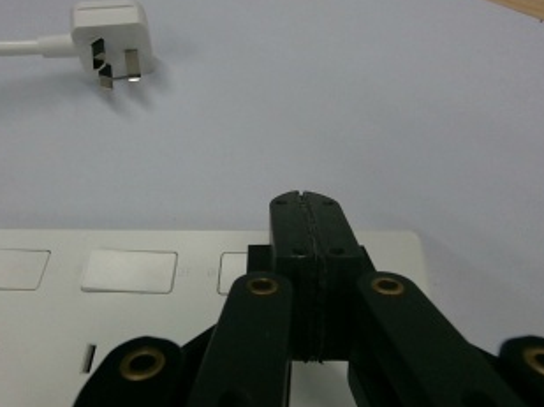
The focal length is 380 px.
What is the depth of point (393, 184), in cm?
16.1
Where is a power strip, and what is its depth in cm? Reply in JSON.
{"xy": [20, 300], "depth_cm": 11.8}
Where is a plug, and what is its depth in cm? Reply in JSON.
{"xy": [110, 36], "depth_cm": 18.1}
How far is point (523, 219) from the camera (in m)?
0.148
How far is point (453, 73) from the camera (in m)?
0.193
